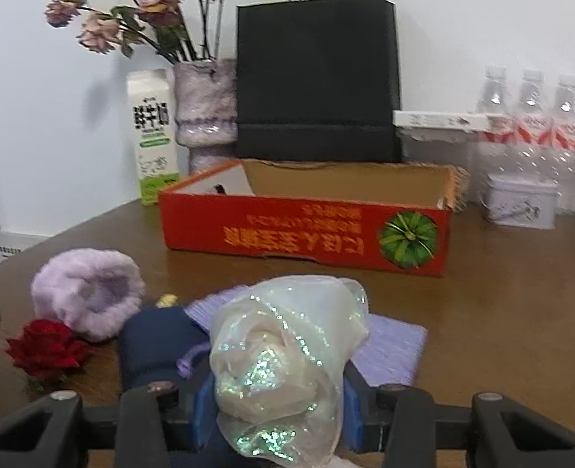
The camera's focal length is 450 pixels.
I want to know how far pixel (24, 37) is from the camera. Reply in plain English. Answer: Roughly 963 mm.
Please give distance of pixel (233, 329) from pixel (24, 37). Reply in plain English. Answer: I get 1220 mm.
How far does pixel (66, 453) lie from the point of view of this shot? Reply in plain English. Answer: It's about 66 mm away.
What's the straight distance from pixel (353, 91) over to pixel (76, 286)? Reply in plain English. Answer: Looks like 479 mm.
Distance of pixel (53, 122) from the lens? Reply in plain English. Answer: The depth is 1008 mm.
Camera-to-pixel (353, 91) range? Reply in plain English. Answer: The depth is 626 mm.
